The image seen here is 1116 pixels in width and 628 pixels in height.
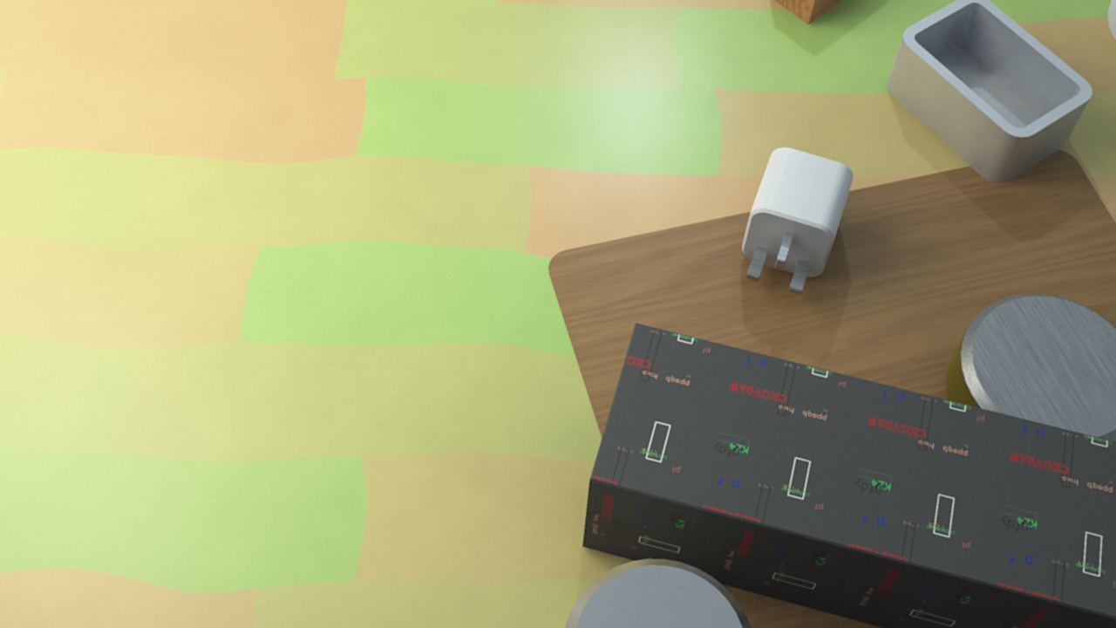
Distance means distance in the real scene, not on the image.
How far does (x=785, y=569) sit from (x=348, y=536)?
0.637 feet

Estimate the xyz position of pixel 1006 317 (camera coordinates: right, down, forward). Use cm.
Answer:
(21.2, 0.2, 62.1)

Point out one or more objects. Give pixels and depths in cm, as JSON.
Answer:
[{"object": "charger", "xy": [796, 215], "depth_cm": 63.9}]

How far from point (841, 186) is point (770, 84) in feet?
0.38

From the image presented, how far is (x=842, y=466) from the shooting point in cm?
53.8

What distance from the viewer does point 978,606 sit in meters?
0.53

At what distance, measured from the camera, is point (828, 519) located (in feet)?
1.72

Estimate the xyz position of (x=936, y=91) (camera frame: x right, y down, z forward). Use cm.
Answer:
(20.4, -12.0, 70.9)

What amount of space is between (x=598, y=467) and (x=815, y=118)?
0.29 meters

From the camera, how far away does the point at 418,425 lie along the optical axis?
623 millimetres

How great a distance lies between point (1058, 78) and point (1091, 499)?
272 mm

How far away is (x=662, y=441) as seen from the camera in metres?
0.54

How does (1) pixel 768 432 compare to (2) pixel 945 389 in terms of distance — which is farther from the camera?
(2) pixel 945 389

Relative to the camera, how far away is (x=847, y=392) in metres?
0.56

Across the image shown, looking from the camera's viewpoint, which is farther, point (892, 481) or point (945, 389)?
point (945, 389)

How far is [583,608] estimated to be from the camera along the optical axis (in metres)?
0.45

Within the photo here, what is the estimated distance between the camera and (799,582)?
0.56 m

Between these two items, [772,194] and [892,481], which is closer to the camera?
[892,481]
